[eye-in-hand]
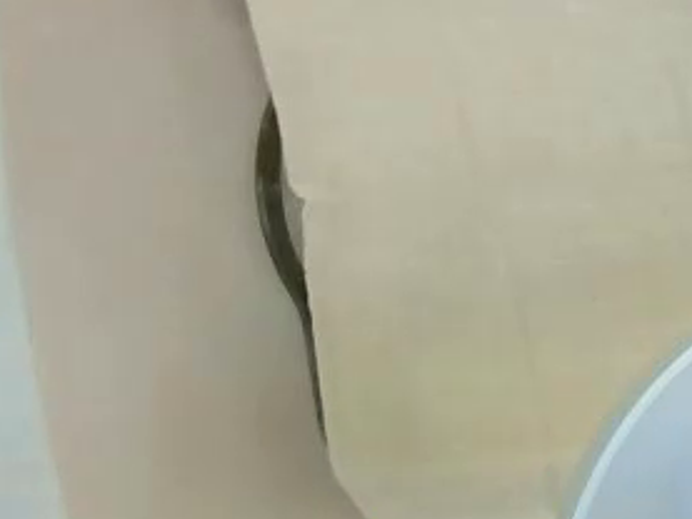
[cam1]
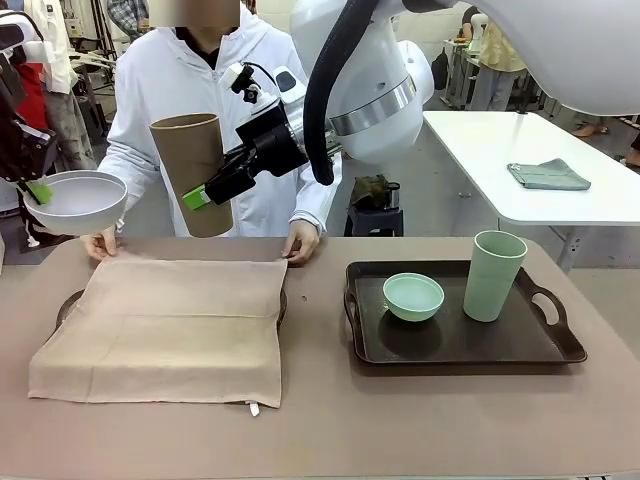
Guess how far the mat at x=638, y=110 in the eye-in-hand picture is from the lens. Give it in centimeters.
43.2 cm
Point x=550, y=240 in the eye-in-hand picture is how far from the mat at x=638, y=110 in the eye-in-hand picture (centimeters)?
7.9 cm
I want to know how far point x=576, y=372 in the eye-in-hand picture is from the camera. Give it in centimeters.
43.9 cm
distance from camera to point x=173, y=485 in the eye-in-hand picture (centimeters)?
46.9 cm
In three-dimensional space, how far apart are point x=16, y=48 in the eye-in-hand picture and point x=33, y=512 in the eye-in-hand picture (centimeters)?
90.3 cm
